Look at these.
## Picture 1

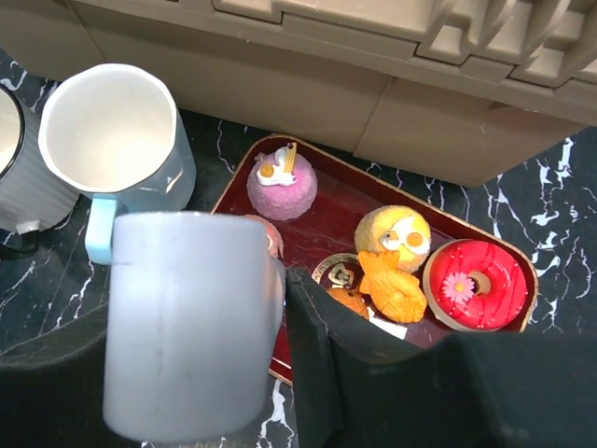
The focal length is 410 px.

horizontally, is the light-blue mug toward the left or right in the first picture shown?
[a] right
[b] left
[b]

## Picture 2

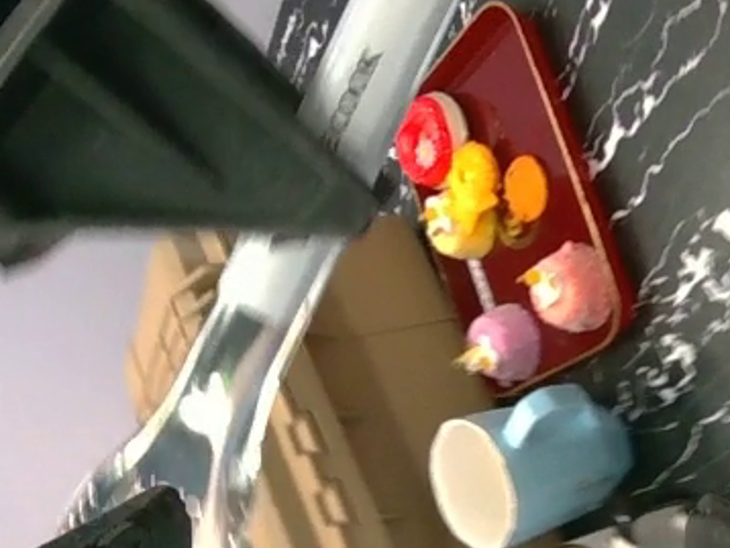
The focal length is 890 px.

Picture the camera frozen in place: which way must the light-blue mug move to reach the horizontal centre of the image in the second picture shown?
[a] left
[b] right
[a]

